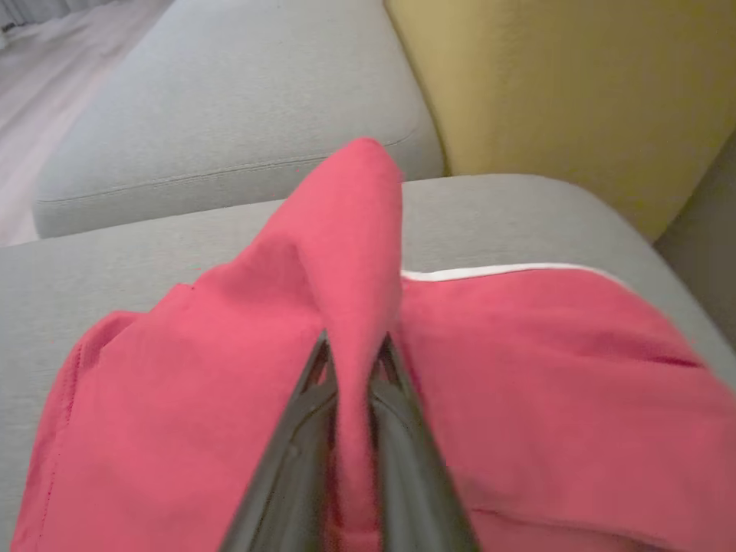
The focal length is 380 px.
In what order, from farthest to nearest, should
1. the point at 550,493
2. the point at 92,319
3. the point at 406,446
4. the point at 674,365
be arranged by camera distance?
the point at 92,319 > the point at 674,365 > the point at 550,493 > the point at 406,446

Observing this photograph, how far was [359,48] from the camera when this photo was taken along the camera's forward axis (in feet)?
1.945

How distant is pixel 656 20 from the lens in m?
0.325

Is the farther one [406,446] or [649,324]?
[649,324]

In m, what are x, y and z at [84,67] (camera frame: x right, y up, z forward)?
(-1.422, 1.049, 1.858)

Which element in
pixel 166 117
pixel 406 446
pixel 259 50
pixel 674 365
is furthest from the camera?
pixel 259 50

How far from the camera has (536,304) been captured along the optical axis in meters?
0.200

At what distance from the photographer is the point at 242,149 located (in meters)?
0.451

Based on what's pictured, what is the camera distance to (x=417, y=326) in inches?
7.23

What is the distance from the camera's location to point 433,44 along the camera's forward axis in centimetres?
51.1

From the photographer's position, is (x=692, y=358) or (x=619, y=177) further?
(x=619, y=177)

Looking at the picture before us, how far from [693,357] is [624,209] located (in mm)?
359

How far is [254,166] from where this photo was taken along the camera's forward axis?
1.458 feet

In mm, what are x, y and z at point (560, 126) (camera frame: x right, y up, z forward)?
(191, 148, 396)

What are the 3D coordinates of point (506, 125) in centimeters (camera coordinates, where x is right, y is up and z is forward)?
(14.3, 15.5, 40.9)

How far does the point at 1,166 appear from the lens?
1.268m

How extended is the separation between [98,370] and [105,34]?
9.523 ft

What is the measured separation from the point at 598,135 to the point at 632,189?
10.0 centimetres

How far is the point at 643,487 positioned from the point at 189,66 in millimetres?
713

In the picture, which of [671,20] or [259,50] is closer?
[671,20]

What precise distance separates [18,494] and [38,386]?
6.5cm

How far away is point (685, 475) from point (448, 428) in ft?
0.295

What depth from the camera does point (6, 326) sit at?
0.247 meters
